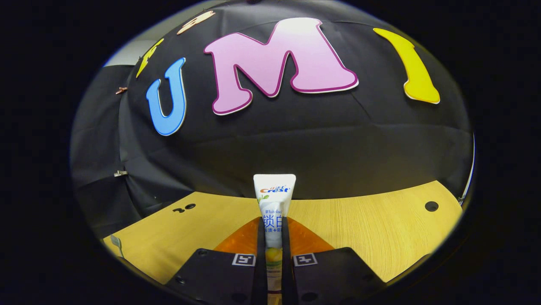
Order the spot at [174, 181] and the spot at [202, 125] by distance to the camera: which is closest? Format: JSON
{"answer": "spot at [202, 125]"}

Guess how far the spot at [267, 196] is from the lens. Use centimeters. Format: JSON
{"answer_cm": 14.3}

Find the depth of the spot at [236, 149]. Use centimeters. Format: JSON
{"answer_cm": 37.2}

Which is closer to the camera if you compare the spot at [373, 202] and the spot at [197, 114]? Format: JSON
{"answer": "spot at [373, 202]"}

